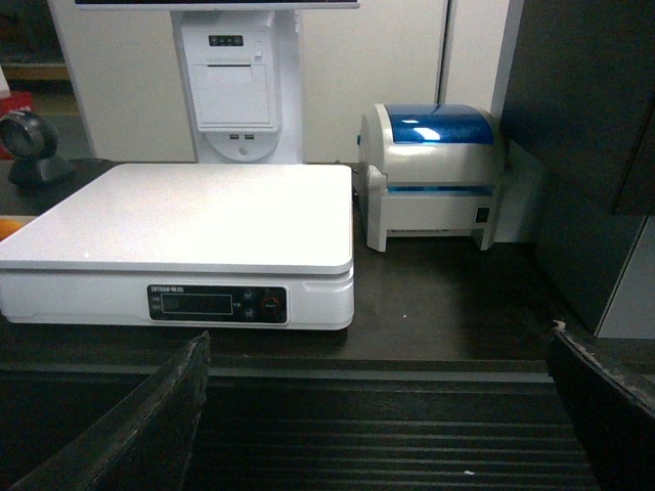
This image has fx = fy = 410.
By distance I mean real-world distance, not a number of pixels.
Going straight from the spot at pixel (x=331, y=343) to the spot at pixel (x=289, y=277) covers 8.3 cm.
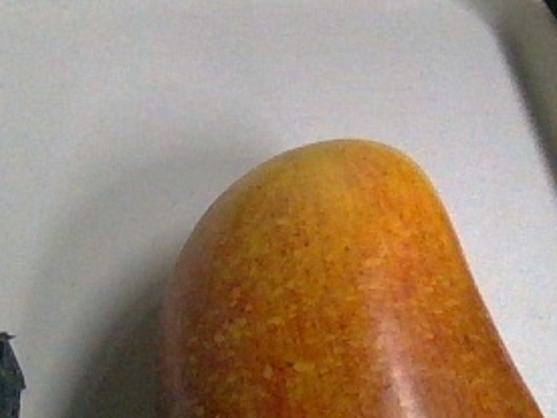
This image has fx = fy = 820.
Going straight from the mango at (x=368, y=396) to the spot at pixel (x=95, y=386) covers 6.6 cm.
